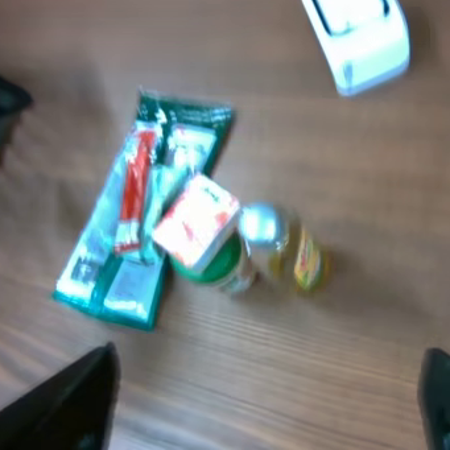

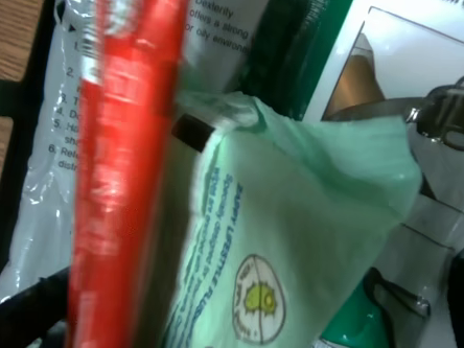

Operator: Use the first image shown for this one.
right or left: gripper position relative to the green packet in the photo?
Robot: right
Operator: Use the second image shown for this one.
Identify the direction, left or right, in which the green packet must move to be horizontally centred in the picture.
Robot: left
